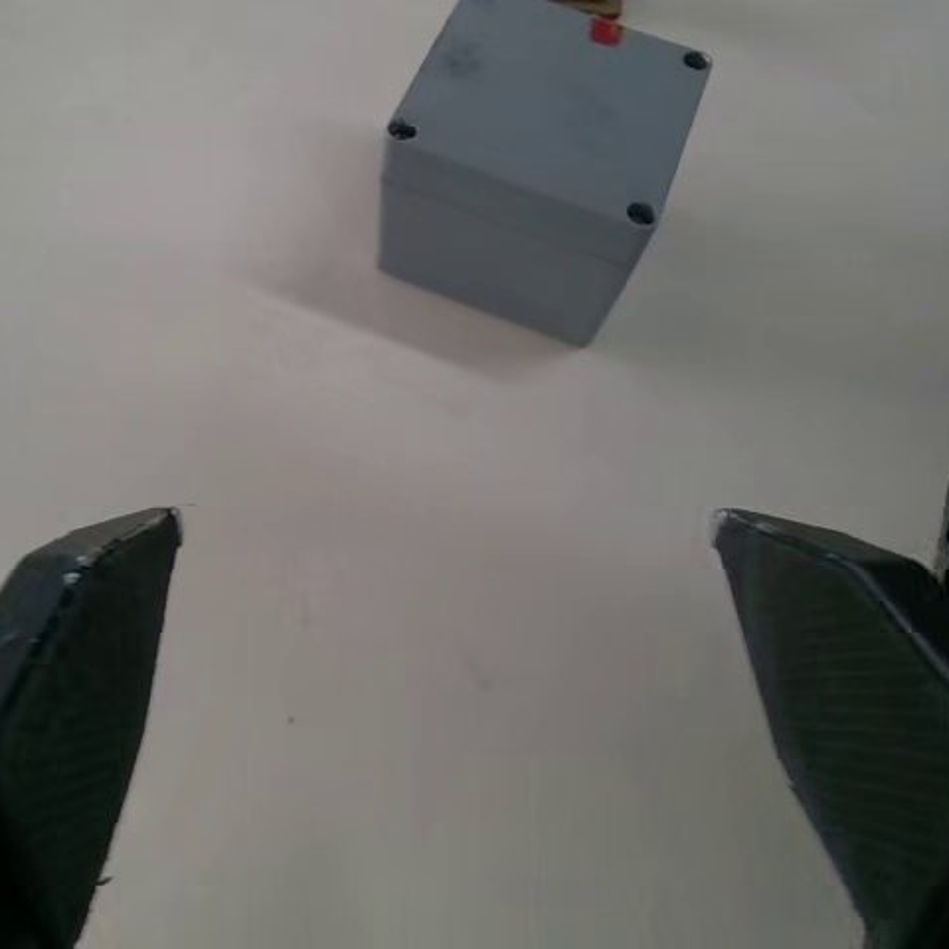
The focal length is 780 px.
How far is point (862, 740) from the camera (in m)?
0.07
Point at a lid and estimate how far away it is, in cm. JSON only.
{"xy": [552, 107], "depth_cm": 21.5}
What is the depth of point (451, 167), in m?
0.21
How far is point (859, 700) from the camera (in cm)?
7.0
